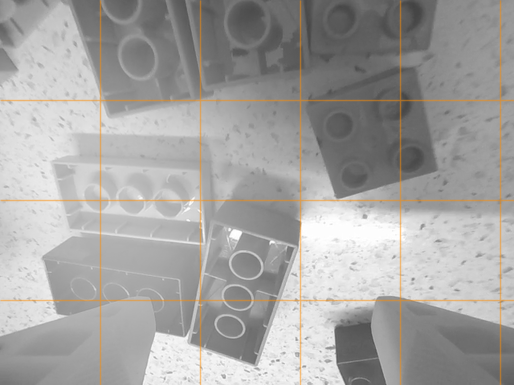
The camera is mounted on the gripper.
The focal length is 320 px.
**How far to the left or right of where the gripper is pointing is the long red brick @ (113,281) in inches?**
Left: 2.5 in

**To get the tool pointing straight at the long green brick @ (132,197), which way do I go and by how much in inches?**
Left: 2.1 in, then up: 0.6 in

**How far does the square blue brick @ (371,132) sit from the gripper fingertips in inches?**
2.4 in

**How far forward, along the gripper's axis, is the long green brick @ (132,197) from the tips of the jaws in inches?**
1.9 in

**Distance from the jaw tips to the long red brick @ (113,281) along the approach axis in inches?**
1.4 in

